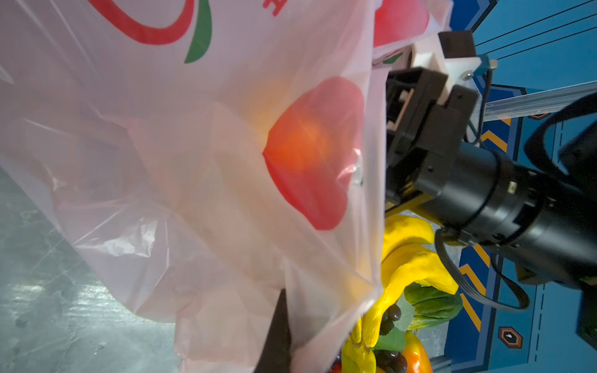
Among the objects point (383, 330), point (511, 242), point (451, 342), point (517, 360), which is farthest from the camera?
point (451, 342)

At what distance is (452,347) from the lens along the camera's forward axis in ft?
2.002

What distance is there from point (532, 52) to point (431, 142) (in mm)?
664

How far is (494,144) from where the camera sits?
2.214 feet

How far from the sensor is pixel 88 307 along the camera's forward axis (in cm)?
16.6

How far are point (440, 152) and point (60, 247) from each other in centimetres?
26.4

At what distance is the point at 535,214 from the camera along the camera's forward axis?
120 mm

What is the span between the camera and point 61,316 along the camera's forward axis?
0.158m

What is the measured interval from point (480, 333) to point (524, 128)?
1.896ft

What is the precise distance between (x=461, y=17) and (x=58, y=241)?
73.1cm

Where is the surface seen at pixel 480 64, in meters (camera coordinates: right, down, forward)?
(0.141, -0.083, 0.156)

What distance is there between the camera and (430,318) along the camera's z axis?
11.69 inches

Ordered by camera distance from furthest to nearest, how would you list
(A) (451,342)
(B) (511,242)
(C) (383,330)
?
1. (A) (451,342)
2. (C) (383,330)
3. (B) (511,242)

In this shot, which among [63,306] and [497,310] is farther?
[497,310]

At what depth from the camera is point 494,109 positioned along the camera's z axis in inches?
26.16

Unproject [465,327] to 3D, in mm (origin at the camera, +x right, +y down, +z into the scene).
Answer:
(501, 391, 604)

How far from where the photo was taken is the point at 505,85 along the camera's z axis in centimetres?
59.4

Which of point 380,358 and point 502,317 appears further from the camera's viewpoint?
point 502,317

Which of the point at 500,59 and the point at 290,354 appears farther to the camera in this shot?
the point at 500,59

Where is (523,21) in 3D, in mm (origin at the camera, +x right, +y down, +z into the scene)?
(485, -317, 436)

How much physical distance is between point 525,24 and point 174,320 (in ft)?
2.563

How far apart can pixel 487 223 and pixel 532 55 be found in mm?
664

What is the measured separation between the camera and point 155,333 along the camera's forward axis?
193 mm
